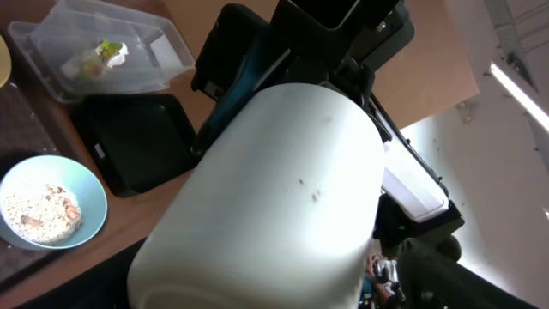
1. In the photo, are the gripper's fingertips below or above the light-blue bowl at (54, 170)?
below
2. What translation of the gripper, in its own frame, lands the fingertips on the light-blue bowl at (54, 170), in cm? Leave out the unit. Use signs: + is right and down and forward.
(-29.6, 10.8, 24.9)
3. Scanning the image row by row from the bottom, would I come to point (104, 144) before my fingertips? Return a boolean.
false
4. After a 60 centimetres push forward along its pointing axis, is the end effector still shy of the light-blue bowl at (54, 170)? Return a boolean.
false
